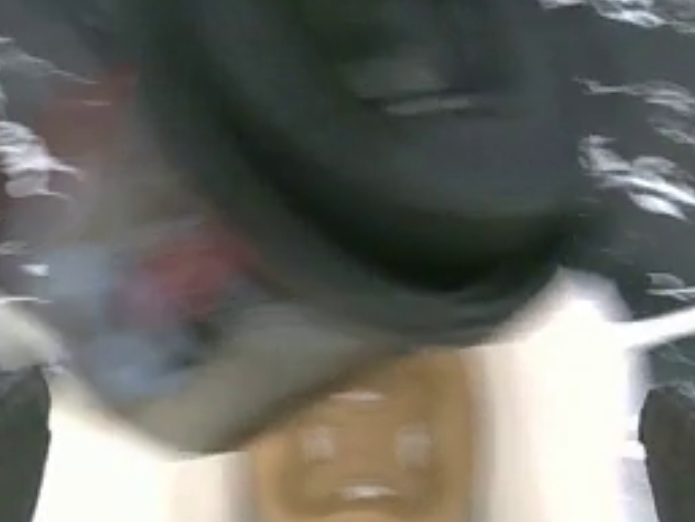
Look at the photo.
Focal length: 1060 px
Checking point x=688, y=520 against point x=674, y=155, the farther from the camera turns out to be point x=674, y=155.
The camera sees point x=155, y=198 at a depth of 14.2 cm.
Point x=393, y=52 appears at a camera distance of 15.3 cm.
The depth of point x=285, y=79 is 13.4 cm.
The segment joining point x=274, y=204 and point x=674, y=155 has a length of 45.0 cm.
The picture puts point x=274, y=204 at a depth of 13.6 cm.
